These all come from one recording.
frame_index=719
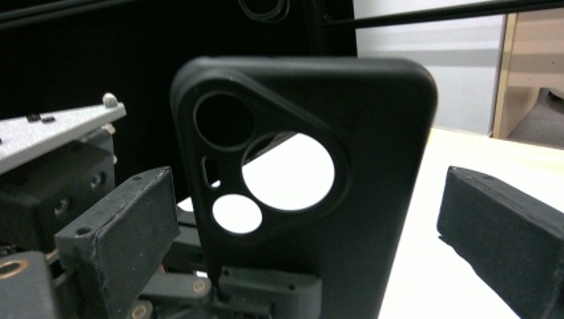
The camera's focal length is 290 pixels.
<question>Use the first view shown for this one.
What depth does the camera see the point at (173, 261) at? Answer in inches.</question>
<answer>around 5.9in</answer>
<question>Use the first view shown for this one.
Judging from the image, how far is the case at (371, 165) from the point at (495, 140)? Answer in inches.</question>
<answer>around 20.6in</answer>
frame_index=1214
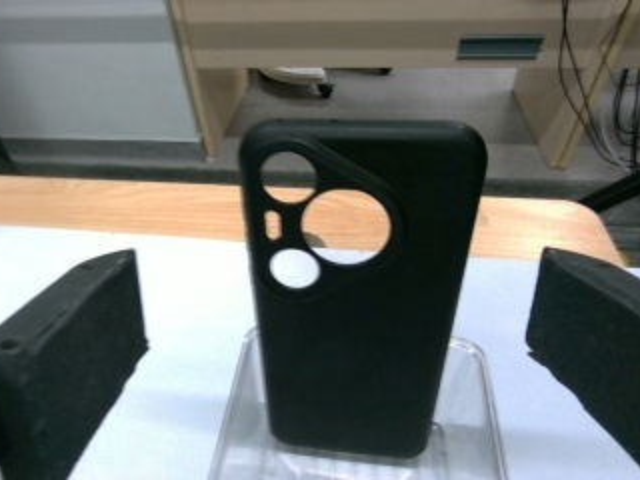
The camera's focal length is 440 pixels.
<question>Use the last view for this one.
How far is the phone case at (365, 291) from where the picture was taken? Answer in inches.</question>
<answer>around 6.2in</answer>
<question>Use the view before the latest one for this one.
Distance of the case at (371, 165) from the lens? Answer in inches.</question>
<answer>around 3.0in</answer>
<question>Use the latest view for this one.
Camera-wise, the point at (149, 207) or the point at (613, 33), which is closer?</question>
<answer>the point at (149, 207)</answer>
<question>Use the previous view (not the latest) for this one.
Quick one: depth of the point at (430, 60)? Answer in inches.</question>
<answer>around 55.4in</answer>
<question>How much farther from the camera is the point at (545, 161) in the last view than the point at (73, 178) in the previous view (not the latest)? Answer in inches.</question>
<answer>53.9in</answer>
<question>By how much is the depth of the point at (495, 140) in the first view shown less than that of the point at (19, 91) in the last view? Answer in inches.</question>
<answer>36.8in</answer>
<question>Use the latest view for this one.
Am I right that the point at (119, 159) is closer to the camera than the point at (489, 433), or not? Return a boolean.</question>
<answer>false</answer>
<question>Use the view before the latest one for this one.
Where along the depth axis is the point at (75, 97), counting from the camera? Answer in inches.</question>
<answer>around 40.4in</answer>
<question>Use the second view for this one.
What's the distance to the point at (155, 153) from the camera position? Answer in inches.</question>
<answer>around 60.2in</answer>
